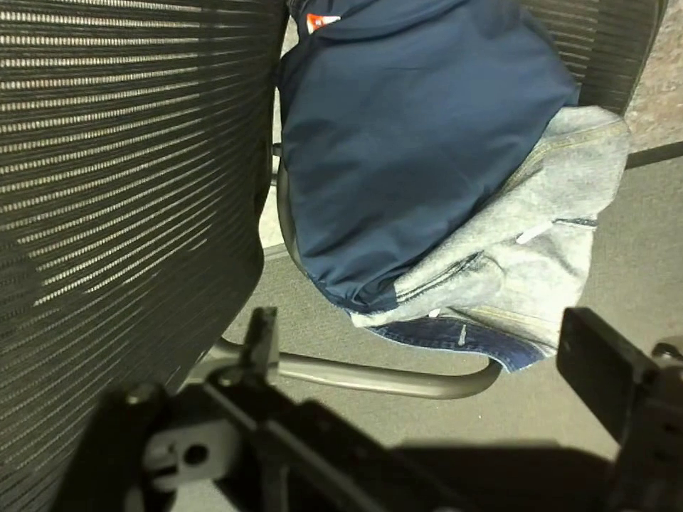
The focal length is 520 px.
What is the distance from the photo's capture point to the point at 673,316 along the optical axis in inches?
53.63

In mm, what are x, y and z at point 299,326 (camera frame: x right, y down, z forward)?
(-110, 181, 1346)

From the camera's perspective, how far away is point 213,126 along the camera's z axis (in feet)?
1.533

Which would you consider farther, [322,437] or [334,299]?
[334,299]

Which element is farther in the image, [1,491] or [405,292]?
[405,292]

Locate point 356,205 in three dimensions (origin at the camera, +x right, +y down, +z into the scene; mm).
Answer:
(16, -54, 560)

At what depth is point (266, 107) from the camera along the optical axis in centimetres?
58.7

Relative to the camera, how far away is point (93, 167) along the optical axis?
328mm

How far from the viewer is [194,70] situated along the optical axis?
40.7cm

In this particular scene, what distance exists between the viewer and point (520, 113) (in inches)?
21.60

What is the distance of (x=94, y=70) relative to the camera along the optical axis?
0.991 feet

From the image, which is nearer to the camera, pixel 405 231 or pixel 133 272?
pixel 133 272

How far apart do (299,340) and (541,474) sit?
1297mm

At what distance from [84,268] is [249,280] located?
22.5 cm

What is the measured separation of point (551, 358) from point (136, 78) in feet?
4.676

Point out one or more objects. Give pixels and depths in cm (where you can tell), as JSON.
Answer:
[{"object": "denim jacket", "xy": [555, 190], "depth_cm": 55.3}, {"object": "dark mesh backrest", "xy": [57, 163]}]

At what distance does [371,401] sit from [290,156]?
3.739 ft

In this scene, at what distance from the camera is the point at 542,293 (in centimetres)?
65.8
